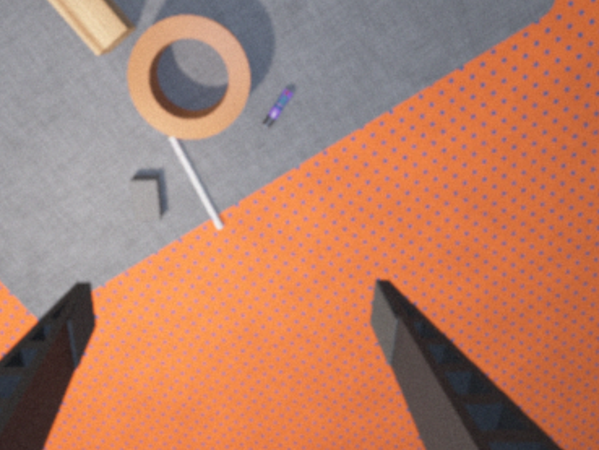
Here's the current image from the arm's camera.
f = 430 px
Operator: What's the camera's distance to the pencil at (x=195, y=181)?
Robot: Seen from the camera, the pencil at (x=195, y=181) lies at a depth of 46.2 cm.
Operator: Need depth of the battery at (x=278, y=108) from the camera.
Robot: The battery at (x=278, y=108) sits 43.5 cm from the camera.
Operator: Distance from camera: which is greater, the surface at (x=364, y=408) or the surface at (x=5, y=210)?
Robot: Depth comparison of the surface at (x=364, y=408) and the surface at (x=5, y=210): the farther is the surface at (x=364, y=408).
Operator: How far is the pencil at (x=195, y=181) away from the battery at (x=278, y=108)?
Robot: Straight-line distance, the pencil at (x=195, y=181) to the battery at (x=278, y=108): 12.2 cm.
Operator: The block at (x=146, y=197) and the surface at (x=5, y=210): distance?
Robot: Taking depth into account, the block at (x=146, y=197) and the surface at (x=5, y=210) are 17.3 cm apart.
